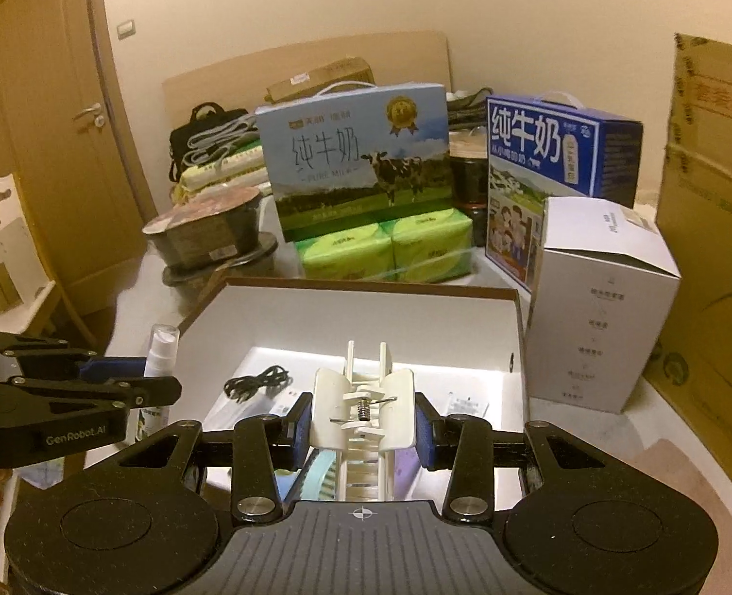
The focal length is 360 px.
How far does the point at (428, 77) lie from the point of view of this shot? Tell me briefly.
The depth of the point at (428, 77) is 152.8 cm.
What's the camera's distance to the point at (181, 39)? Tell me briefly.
In camera coordinates, the point at (181, 39) has a depth of 112.4 cm.
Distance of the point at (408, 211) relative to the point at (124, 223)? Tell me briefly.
The distance from the point at (124, 223) to the point at (408, 211) is 154.5 cm.
